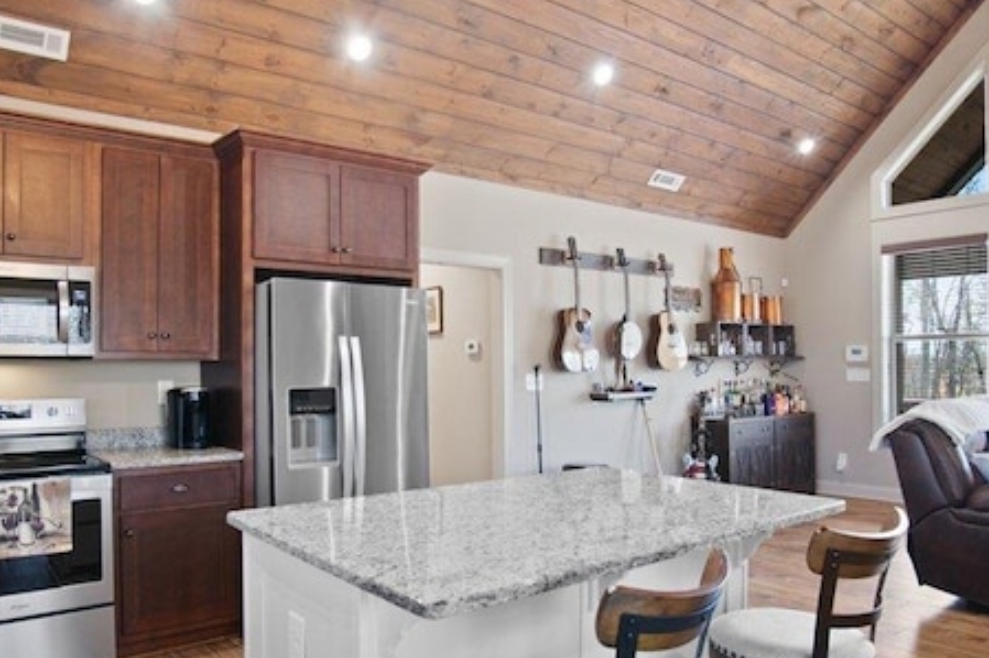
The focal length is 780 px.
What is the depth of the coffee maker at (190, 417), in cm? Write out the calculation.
Endpoints: (187, 386), (187, 449)
Physical size ≈ 31.8 cm
Apparent size = 449 - 386 = 63 px
Depth = focal length * physical size / apparent size = 780 * 31.8 / 63 = 393.7 cm
